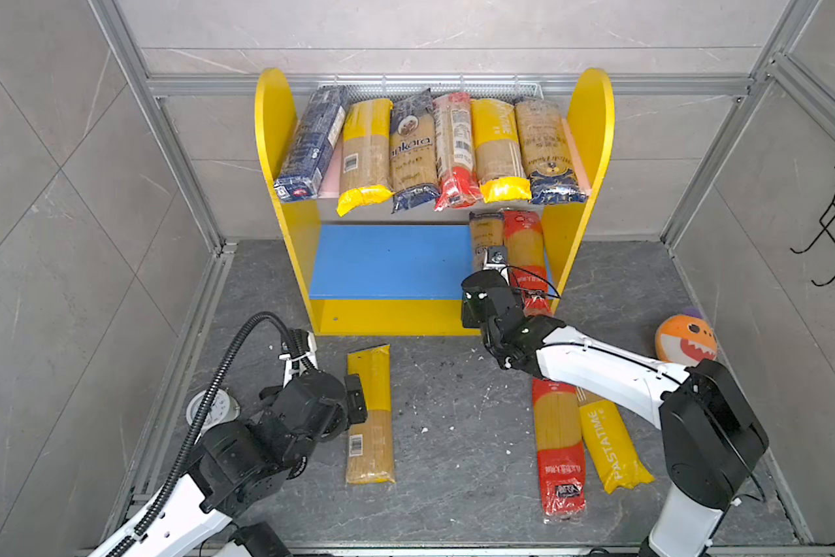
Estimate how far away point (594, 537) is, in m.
0.797
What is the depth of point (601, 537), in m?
0.796
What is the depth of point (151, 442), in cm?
94.6
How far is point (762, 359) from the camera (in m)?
0.966
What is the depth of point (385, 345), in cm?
102.1
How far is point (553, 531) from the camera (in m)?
0.803
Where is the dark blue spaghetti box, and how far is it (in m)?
(311, 135), 0.751 m
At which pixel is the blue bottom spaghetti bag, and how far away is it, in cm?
(553, 176), 70.1 cm
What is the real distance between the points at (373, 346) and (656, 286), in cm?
69.0
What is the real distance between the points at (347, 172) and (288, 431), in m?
0.391
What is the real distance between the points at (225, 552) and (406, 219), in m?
0.822
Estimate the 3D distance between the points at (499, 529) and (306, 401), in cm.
49.2
